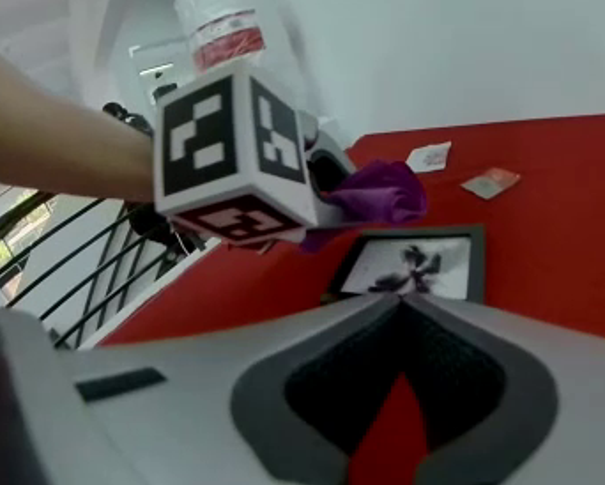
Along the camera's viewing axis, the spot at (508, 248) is 0.220 m out.
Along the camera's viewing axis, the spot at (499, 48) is 0.338 m out.
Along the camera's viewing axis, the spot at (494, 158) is 0.345 m out.
